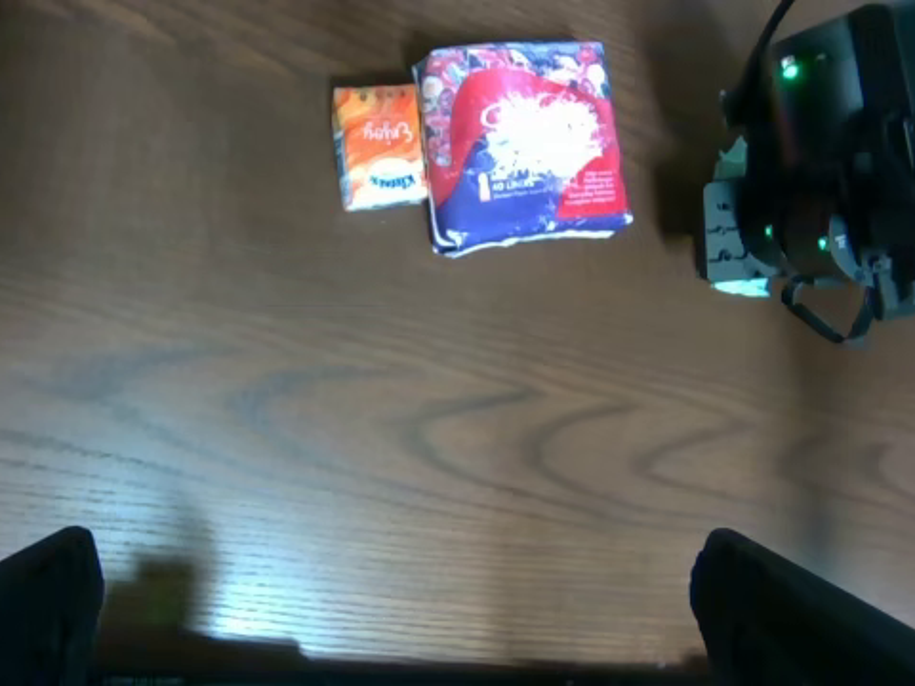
How far is the orange packet at <376, 115> from the fingertips, broken down into sideways, up-down and forward-back? Measure in inches. Just the number. Count right and down and forward as positive.
=> (-0.4, -1.2, +13.5)
